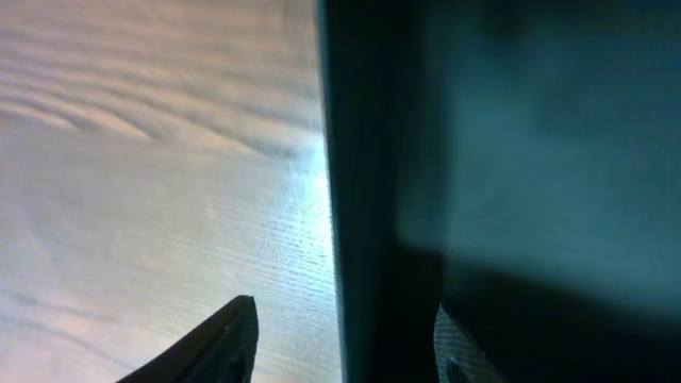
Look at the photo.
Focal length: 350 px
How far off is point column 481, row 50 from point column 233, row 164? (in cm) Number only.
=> 13.4
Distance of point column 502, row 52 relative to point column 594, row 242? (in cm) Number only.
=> 9.0
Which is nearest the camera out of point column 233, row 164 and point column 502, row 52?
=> point column 502, row 52
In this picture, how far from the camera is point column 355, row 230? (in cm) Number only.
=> 16.2
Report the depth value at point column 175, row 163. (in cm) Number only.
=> 20.5
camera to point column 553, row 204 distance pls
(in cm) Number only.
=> 14.5
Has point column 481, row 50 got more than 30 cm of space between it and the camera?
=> No
